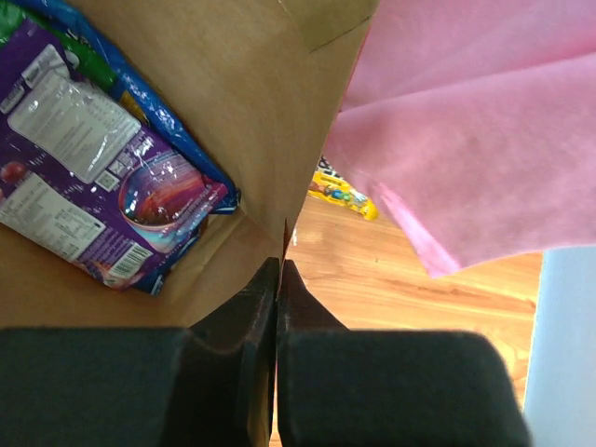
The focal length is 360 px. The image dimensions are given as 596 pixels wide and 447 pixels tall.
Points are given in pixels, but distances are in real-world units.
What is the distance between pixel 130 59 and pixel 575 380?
2.179ft

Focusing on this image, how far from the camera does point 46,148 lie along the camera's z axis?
0.249m

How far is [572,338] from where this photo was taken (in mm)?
517

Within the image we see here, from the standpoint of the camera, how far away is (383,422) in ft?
0.094

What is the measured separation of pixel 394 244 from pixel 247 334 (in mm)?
388

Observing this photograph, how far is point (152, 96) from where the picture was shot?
0.264m

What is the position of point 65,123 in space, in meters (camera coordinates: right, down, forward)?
(-0.158, -0.067, 0.247)

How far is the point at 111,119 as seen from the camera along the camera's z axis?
25.5cm

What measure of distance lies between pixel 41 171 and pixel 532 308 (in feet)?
1.967

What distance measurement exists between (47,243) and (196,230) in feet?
0.362

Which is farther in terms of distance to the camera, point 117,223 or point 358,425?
point 117,223

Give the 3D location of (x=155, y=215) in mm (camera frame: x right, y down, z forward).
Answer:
(-108, -4, 277)

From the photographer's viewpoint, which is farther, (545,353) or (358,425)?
(545,353)

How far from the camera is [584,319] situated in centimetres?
50.8

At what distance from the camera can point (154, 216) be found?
0.278 m

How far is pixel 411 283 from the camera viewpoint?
0.447m

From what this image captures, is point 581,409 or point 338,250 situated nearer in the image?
point 338,250
